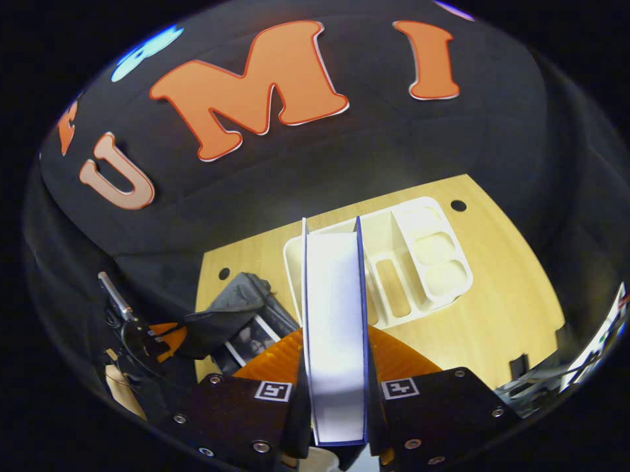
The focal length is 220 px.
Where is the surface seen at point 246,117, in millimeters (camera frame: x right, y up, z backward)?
(-144, 275, -349)

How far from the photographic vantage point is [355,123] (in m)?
0.399

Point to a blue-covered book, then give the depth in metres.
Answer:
[335, 309], 0.101 metres

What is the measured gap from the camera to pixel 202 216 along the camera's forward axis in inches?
24.07

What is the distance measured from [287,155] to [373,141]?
20.7 cm

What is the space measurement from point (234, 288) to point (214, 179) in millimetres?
368

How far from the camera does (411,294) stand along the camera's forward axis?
1.545ft

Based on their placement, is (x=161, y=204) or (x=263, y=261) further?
(x=263, y=261)

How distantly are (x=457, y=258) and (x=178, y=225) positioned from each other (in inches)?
31.80

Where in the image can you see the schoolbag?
(236, 299)

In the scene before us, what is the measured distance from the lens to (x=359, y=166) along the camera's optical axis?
521 mm

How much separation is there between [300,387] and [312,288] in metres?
0.058

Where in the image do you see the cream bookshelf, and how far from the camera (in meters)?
(420, 263), 0.359 meters

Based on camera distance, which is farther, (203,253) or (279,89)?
(203,253)

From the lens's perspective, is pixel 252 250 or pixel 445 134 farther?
pixel 252 250

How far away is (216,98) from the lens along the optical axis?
0.960 ft

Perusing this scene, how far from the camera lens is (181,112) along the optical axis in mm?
293

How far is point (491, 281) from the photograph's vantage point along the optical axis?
1.311 feet

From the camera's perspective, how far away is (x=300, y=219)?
0.716 meters

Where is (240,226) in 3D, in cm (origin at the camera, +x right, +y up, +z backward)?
(-25.6, 3.8, -69.4)
